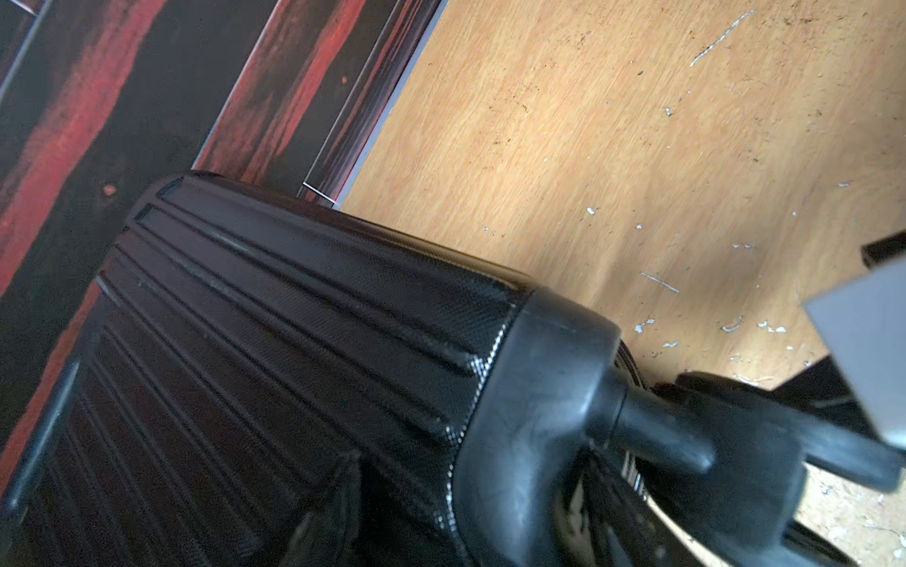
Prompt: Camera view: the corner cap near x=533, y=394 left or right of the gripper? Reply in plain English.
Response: Hmm, right.

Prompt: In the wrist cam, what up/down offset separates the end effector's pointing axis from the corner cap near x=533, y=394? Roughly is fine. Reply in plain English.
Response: Moving 27 mm up aligns it.

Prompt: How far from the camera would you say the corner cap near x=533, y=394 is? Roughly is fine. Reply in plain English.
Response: 82 mm, roughly.

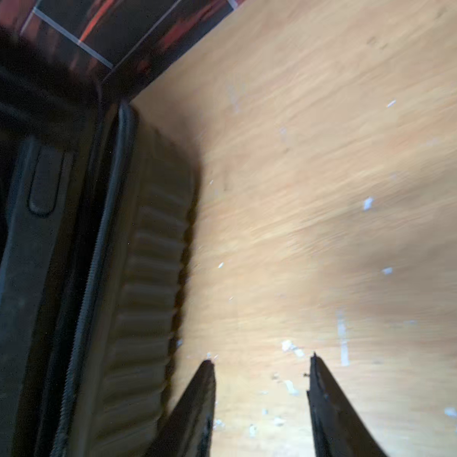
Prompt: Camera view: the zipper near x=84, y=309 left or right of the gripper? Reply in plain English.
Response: Hmm, left.

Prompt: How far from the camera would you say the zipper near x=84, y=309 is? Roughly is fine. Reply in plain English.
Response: 170 mm, roughly.

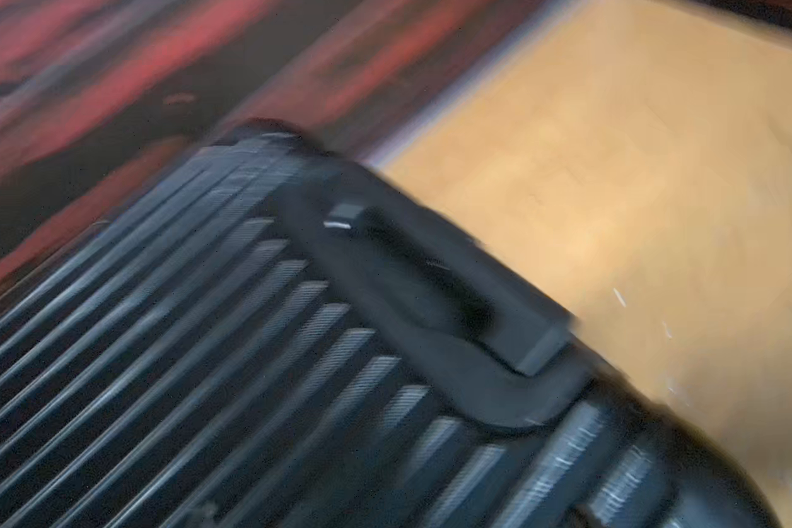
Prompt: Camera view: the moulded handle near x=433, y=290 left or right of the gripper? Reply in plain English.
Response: Hmm, right.

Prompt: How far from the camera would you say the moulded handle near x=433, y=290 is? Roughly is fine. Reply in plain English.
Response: 207 mm, roughly.

